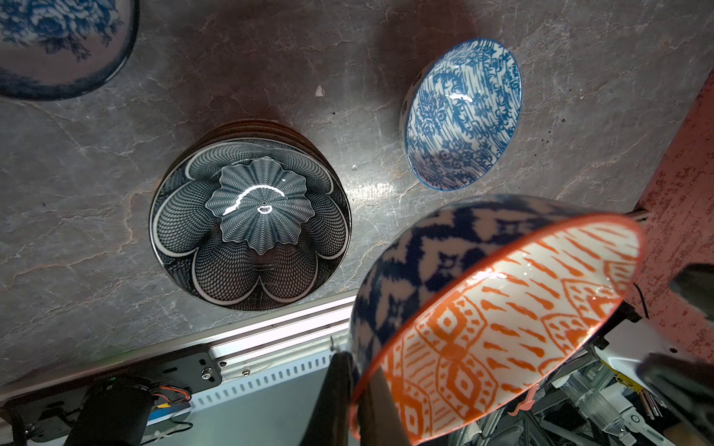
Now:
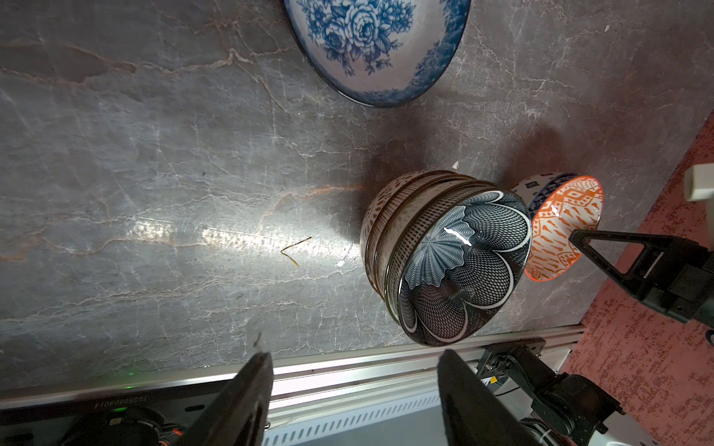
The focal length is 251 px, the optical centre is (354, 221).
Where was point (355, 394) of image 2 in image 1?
[323, 337]
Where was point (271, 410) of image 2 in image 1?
[247, 361]
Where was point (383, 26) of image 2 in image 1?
out of view
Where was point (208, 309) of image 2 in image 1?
[133, 302]
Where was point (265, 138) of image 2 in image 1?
[73, 154]
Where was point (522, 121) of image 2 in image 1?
out of view
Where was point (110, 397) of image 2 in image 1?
[102, 372]
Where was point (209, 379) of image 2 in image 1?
[172, 349]
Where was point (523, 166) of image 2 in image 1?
[432, 50]
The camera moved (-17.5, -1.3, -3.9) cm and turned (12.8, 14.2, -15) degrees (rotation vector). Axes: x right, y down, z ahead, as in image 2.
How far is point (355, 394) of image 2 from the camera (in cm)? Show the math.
Match in image 1: (323, 337)
Lens distortion: small, but non-square pixels can throw off triangulation
Depth by eye: about 34.2 cm
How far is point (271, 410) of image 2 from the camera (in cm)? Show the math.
Match in image 1: (247, 361)
Lens distortion: small, but non-square pixels can throw off triangulation
Depth by eye: about 28.6 cm
